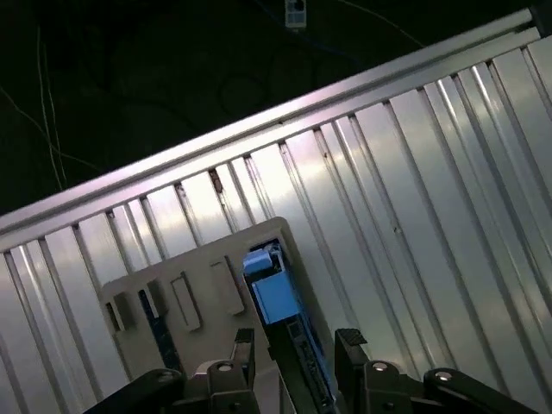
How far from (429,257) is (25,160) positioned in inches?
55.18

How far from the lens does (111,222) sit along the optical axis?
0.368 m

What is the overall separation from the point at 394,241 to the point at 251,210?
15.4 centimetres

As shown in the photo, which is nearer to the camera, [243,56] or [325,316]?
[325,316]

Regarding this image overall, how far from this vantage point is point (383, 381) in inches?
4.24

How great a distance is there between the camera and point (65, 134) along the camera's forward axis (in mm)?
1226

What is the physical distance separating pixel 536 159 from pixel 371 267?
0.208 meters

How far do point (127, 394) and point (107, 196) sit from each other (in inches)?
12.03

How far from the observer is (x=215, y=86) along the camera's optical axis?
3.942 feet

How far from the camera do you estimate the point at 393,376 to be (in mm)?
111

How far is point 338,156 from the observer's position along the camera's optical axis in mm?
362

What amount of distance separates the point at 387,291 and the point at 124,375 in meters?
0.290

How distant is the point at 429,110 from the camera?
1.194 feet

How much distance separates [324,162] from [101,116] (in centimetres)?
113.0

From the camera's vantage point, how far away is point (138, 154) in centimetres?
121.0

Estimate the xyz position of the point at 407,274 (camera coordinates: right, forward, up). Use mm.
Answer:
(139, 356, -66)

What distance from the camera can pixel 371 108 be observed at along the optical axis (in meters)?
0.363

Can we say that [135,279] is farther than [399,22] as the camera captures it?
No

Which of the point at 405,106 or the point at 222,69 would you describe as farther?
the point at 222,69

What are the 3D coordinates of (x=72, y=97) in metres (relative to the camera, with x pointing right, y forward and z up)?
(-0.731, 1.226, 0.414)

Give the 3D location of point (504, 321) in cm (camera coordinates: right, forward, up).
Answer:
(24.0, 35.2, -11.4)
